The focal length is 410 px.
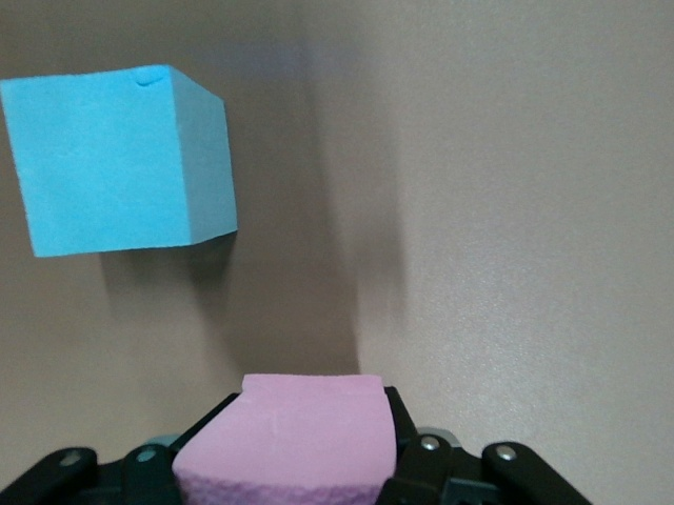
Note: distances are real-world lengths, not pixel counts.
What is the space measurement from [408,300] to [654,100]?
13.6 cm

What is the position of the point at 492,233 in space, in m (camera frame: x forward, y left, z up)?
(0.188, -0.071, 0.010)

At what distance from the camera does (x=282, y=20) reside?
0.181 metres

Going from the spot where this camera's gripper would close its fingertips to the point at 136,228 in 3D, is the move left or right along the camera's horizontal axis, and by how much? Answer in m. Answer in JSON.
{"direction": "left", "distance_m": 0.060}

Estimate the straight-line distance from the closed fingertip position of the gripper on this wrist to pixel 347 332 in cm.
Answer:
4.6

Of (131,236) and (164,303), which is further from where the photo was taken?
(164,303)

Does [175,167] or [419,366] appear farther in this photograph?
[419,366]

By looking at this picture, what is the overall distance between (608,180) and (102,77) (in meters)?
0.205

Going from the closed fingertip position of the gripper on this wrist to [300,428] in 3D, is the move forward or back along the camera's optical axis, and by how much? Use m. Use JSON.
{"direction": "back", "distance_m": 0.043}

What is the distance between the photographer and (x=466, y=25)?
0.571 feet

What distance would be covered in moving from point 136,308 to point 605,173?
23.4 cm

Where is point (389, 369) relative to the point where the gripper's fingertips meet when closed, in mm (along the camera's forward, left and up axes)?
(40, -36, 2)

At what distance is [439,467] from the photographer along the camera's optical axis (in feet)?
0.334

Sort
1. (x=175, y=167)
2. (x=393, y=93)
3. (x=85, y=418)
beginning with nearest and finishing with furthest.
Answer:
(x=175, y=167) < (x=393, y=93) < (x=85, y=418)

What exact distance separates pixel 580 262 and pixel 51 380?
11.00 inches

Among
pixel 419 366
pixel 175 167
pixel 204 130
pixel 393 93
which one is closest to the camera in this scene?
pixel 175 167

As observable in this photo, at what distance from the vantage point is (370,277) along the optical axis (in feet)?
0.645

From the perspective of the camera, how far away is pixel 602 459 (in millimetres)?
201

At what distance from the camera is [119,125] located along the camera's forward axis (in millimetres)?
136

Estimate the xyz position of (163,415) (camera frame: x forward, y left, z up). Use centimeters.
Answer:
(21.9, 9.5, -8.7)

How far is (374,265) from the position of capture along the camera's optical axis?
195 millimetres

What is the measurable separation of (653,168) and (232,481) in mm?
204

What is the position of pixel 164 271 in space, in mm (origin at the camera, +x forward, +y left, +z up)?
(205, 88, -9)

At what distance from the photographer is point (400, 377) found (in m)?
0.204

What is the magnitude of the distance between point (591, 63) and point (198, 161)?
0.168m

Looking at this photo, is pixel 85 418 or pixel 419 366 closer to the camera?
pixel 419 366

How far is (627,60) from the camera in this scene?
0.171 metres
